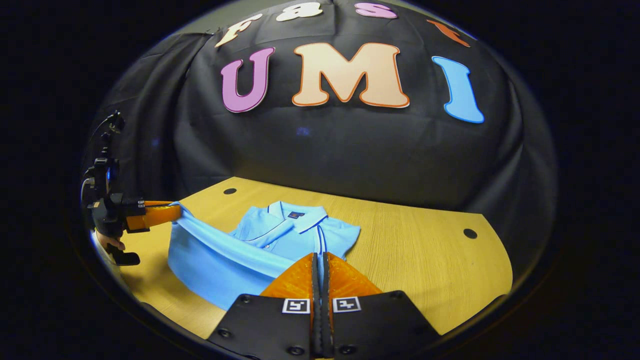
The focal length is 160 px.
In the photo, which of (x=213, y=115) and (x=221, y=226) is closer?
(x=221, y=226)

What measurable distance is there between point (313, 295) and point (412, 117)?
50.3 cm

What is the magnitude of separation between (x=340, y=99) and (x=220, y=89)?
516 millimetres

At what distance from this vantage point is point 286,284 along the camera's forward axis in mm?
84

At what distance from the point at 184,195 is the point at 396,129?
1161mm

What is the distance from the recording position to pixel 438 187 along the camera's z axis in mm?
422

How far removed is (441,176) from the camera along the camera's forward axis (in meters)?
0.403

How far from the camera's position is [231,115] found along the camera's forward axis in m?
0.517

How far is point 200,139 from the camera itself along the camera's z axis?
1.972ft

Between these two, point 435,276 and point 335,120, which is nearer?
point 435,276

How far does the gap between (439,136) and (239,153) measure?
0.750 m

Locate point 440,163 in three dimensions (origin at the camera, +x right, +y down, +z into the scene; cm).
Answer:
(37.8, -7.7, 38.9)

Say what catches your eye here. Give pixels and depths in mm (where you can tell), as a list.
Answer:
- collar (294, 220): 408 mm
- shirt (220, 270)

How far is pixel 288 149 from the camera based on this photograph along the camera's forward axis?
545mm

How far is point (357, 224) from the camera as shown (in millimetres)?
404

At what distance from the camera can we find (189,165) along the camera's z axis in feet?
2.185

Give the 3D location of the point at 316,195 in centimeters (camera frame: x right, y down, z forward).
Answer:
(-1.3, 4.3, 57.6)

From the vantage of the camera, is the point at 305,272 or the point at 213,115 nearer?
the point at 305,272
